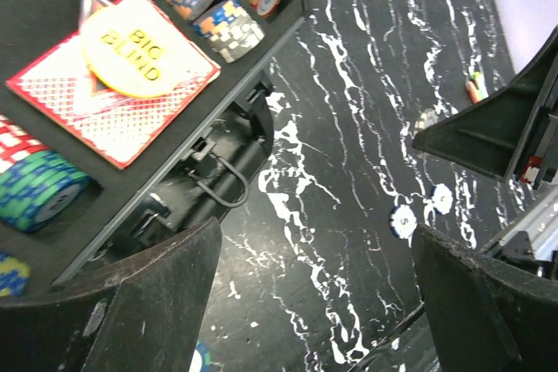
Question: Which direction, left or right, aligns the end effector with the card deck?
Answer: Left

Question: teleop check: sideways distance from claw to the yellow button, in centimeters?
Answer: Left 9.9 centimetres

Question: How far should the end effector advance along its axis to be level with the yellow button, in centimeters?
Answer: 9.1 centimetres

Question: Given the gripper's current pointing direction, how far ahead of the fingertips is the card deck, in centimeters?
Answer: 6.2 centimetres

